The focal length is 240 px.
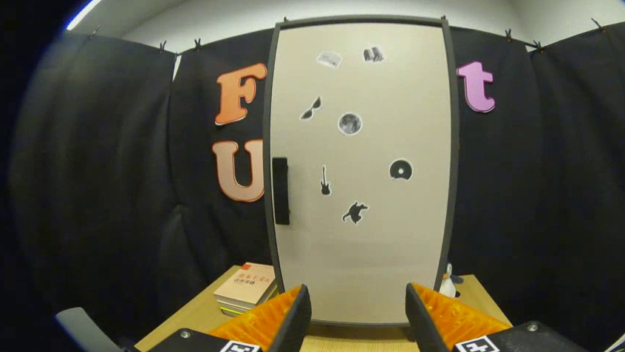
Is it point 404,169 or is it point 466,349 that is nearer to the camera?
point 466,349

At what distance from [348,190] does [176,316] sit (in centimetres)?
75.9

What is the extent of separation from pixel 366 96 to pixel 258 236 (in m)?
0.900

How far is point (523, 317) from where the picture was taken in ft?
2.259

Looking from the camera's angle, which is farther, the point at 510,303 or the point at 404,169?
the point at 510,303

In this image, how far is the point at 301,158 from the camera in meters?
0.487

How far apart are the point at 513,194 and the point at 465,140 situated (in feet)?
1.251

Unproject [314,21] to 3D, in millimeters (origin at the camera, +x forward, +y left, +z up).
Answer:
(458, 16, 416)

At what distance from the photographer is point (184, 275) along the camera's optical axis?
1083 mm

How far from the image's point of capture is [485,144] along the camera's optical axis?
2.769ft

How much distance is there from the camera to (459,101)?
2.822ft

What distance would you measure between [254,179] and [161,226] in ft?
1.944

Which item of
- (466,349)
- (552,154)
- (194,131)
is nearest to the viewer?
(466,349)

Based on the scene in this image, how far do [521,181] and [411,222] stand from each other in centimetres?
83.4

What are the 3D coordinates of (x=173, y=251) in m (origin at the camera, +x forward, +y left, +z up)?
(1.073, 0.753, -0.433)

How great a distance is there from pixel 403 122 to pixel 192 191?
1.107 metres

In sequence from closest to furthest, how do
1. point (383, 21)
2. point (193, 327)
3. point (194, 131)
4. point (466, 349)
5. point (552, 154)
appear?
point (466, 349) < point (383, 21) < point (193, 327) < point (552, 154) < point (194, 131)

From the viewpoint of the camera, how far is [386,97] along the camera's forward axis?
435mm

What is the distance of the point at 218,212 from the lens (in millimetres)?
1160

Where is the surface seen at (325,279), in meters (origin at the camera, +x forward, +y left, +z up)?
(0.505, -0.022, -0.268)

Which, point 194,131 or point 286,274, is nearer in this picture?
point 286,274

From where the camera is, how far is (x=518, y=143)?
0.797m

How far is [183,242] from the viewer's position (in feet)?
3.671
